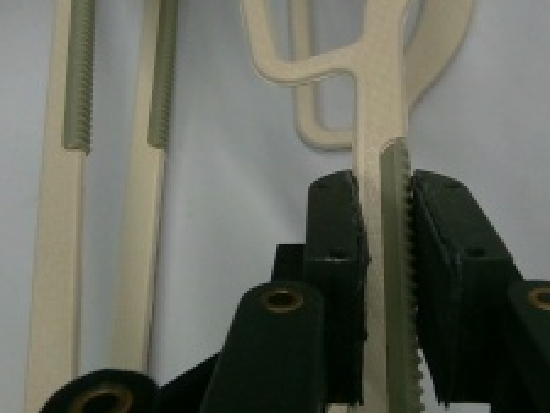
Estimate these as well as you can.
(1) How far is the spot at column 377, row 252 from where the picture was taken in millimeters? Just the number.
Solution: 88
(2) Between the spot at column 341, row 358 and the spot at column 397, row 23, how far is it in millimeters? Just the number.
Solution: 64
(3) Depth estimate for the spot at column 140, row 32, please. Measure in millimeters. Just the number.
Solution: 204
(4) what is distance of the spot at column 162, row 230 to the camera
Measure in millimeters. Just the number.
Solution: 174
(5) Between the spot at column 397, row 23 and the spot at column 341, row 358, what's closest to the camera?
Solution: spot at column 341, row 358
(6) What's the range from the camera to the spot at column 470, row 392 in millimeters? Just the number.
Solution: 73
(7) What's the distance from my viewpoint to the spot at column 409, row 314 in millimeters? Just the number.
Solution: 83
